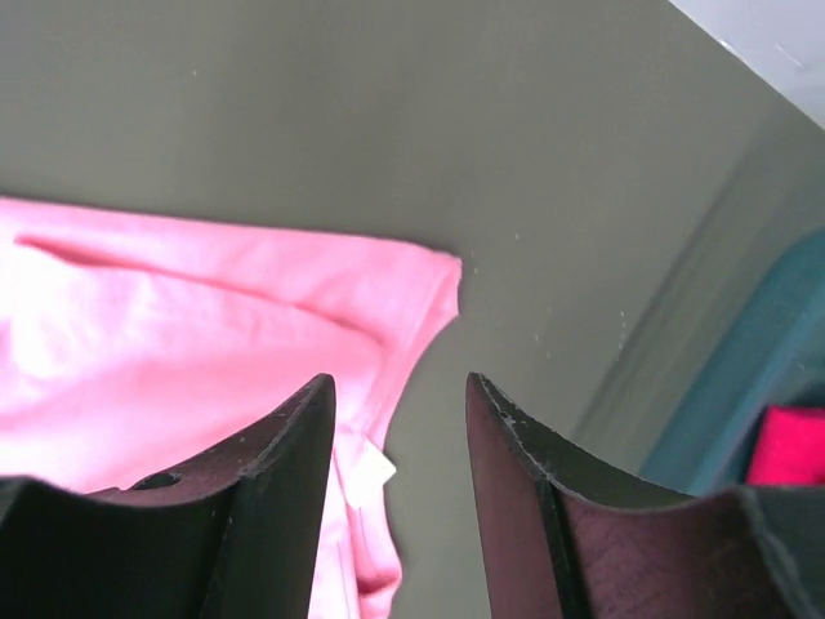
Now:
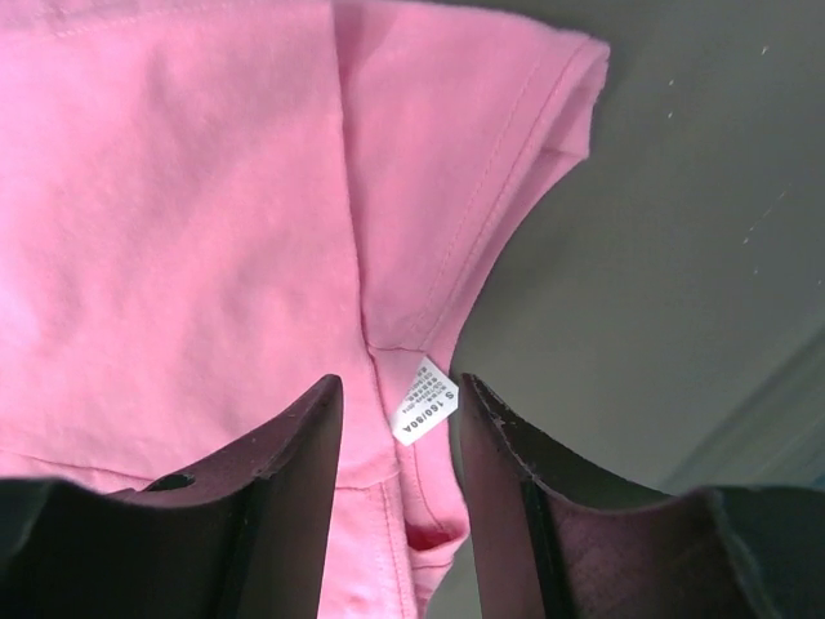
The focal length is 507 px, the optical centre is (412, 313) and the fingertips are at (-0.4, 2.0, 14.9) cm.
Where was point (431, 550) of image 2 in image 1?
[374, 596]
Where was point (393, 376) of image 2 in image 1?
[344, 450]
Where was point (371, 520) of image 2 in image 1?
[331, 570]
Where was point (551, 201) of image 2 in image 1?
[438, 339]
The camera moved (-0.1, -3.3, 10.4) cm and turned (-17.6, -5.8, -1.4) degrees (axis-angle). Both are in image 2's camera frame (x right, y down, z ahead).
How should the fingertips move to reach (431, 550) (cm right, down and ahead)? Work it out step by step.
Match in image 1: (374, 596)
Lens distortion: small
Without the rotation = (374, 596) rotated by (17.6, 5.8, 1.4) degrees = (423, 416)
Shift in y = 416 − 550 = -134 px
Pixels from centre = 416 − 313 = 103 px
Depth = (focal length × move down − pixels from centre × move ahead) / shift = (507 × (-3.3) − 103 × 10.4) / (-134) = (-1673.1 − 1071.2) / (-134) = -2744.3 / (-134) = 20.5 cm
Right of the camera = (x − centre x) × depth / focal length = (431 − 412) × 20.5 / 507 = 0.8 cm
Down from the camera = (y − centre y) × depth / focal length = (550 − 313) × 20.5 / 507 = 9.6 cm
From the fingertips = (right, down, depth) − fingertips = (0.8, 9.6, 20.5) − (-0.4, 2.0, 14.9) = (1.2, 7.6, 5.6) cm
Between the fingers? no
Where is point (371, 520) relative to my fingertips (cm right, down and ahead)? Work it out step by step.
Match in image 1: (331, 570)
Lens distortion: small
Without the rotation = (331, 570) rotated by (17.6, 5.8, 1.4) degrees = (385, 393)
Shift in y = 393 − 520 = -127 px
Pixels from centre = 393 − 313 = 80 px
Depth = (focal length × move down − pixels from centre × move ahead) / shift = (507 × (-3.3) − 80 × 10.4) / (-127) = (-1673.1 − 832) / (-127) = -2505.1 / (-127) = 19.7 cm
Right of the camera = (x − centre x) × depth / focal length = (371 − 412) × 19.7 / 507 = -1.6 cm
Down from the camera = (y − centre y) × depth / focal length = (520 − 313) × 19.7 / 507 = 8.0 cm
From the fingertips = (right, down, depth) − fingertips = (-1.6, 8.0, 19.7) − (-0.4, 2.0, 14.9) = (-1.2, 6.0, 4.8) cm
Between the fingers? no
